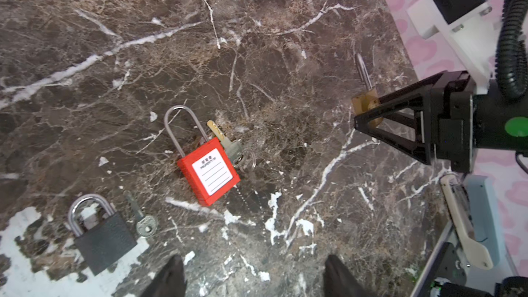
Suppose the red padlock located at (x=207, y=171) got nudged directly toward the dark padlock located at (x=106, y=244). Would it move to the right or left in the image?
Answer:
left
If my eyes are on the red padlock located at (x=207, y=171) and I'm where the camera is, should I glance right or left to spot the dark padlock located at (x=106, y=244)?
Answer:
left
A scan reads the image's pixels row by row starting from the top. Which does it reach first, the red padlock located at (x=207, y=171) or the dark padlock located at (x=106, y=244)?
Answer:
the red padlock
